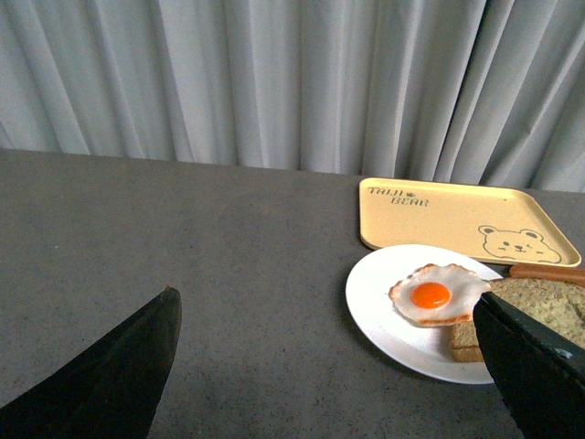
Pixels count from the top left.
How far ahead of your fingertips is the plate at pixel (x=379, y=315), counting only the way the gripper faces?
A. 9 inches B. 4 inches C. 2 inches
Answer:
A. 9 inches
lateral offset of the plate at pixel (x=379, y=315) from the gripper fingers?
A. right 4 inches B. left 4 inches
Answer:
A. right 4 inches
For the tool to point directly at the plate at pixel (x=379, y=315), does it move up or down in the camera picture?
A. down B. up
Answer:
A. down
